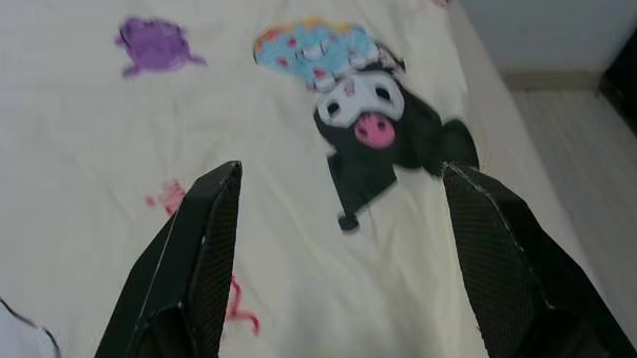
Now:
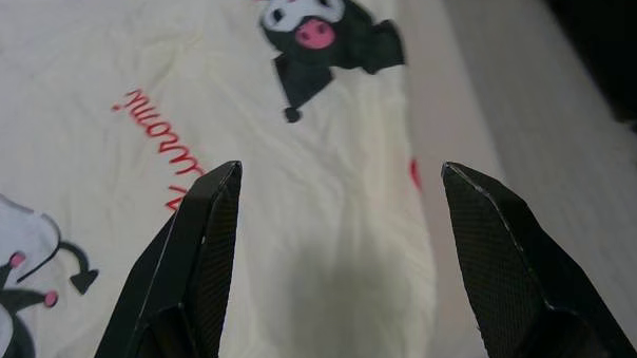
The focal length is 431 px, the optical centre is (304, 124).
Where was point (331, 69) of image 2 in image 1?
[393, 171]
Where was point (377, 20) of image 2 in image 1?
[442, 118]
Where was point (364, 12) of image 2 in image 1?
[428, 108]
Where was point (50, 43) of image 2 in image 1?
[94, 127]
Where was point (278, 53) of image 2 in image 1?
[333, 150]
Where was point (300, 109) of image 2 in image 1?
[357, 217]
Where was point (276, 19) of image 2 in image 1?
[332, 113]
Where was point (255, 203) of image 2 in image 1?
[300, 334]
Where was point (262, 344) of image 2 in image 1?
out of view
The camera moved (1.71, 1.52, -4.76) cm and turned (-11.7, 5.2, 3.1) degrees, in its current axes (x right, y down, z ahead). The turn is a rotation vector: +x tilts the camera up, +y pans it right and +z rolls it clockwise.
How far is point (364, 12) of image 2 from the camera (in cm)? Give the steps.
Same point in image 1: (428, 108)
Lens distortion: small
Without the rotation = (428, 108) rotated by (11.7, -5.2, -3.1) degrees = (386, 13)
Shift in x = 386 − 364 = 22 px
Pixels from centre = 386 − 304 = 82 px
Depth = (focal length × move right − pixels from centre × move ahead) ÷ shift = (431 × 1.71 − 82 × (-4.76)) ÷ 22 = (737.01 − (-390.32)) ÷ 22 = 1127.33 ÷ 22 = 51.2 cm
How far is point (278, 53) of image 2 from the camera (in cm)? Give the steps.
Same point in image 1: (333, 150)
Lens distortion: small
Without the rotation = (333, 150) rotated by (11.7, -5.2, -3.1) degrees = (293, 61)
Shift in x = 293 − 278 = 15 px
Pixels from centre = 293 − 304 = -11 px
Depth = (focal length × move right − pixels from centre × move ahead) ÷ shift = (431 × 1.71 − (-11) × (-4.76)) ÷ 15 = (737.01 − 52.36) ÷ 15 = 684.65 ÷ 15 = 45.6 cm
